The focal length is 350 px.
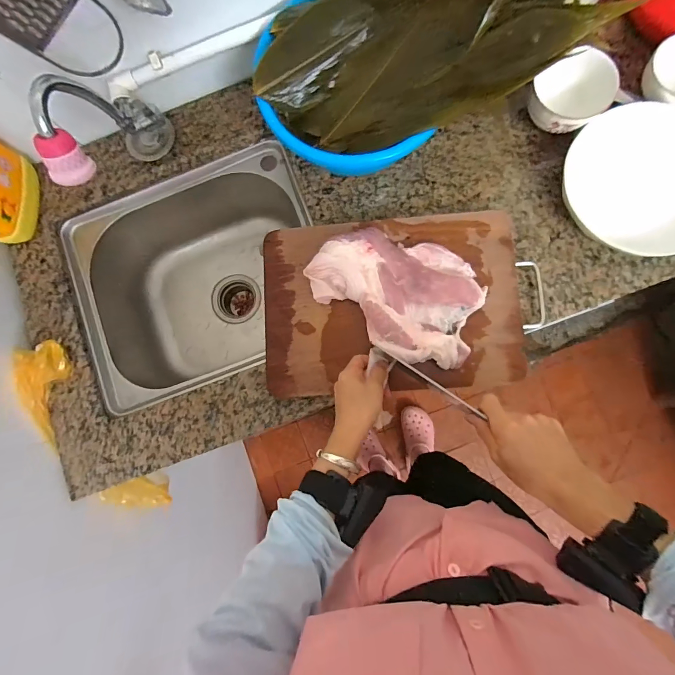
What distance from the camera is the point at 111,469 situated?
1.808ft

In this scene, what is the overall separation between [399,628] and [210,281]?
0.69 meters

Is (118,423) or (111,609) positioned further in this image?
(111,609)

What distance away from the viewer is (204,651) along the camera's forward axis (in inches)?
10.29

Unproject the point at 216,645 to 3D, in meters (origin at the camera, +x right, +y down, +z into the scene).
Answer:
(-0.092, 0.234, 0.266)

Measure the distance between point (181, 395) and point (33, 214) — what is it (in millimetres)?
400

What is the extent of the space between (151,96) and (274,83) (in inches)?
9.05

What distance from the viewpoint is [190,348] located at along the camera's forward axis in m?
0.75

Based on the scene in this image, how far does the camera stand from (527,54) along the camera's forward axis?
0.41 meters

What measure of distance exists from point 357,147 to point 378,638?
0.57 m

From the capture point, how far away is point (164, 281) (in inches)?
28.73

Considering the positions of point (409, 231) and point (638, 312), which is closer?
point (409, 231)

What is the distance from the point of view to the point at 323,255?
492mm

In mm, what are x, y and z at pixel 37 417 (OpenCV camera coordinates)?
(-475, 127, 557)

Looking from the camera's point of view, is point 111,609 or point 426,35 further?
point 111,609

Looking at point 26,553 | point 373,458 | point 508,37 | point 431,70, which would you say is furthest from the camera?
point 373,458

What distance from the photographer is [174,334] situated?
0.75 m

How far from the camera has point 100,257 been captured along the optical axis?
0.63 m

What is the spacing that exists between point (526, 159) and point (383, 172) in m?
0.22

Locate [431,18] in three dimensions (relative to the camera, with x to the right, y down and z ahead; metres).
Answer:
(0.115, -0.390, 0.429)

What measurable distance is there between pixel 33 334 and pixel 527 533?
2.520ft

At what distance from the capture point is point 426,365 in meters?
0.50

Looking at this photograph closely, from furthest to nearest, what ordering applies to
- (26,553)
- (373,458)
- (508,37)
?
(373,458), (26,553), (508,37)
